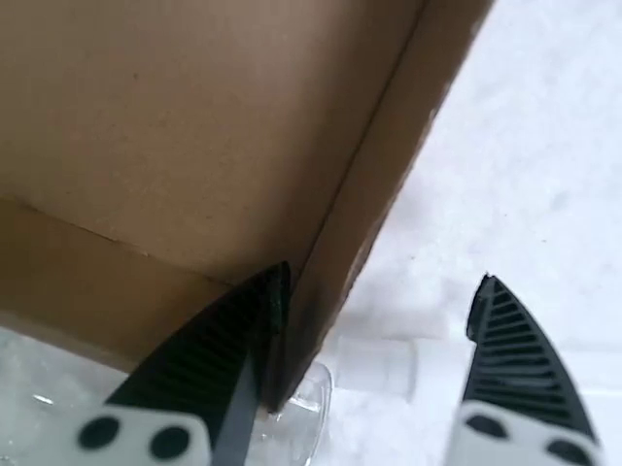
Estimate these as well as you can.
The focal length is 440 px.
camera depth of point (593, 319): 15.2 cm
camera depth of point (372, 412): 16.3 cm
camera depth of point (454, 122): 13.6 cm
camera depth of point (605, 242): 14.5 cm
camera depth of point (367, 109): 13.4 cm
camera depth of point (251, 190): 13.9 cm
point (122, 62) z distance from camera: 13.1 cm
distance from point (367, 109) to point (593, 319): 10.6 cm
